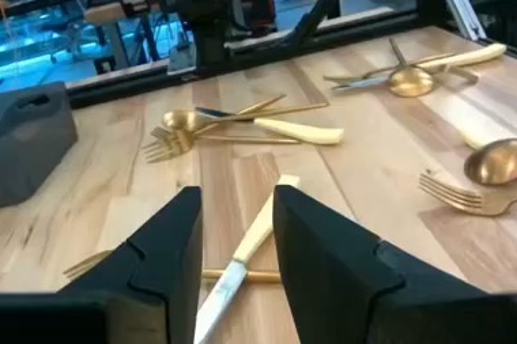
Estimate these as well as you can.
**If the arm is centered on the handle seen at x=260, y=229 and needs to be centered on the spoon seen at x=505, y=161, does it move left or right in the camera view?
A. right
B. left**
A

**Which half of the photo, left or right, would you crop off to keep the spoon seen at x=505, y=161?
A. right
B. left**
B

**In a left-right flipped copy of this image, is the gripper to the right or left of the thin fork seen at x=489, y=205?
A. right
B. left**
A

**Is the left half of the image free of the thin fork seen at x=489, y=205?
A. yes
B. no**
A

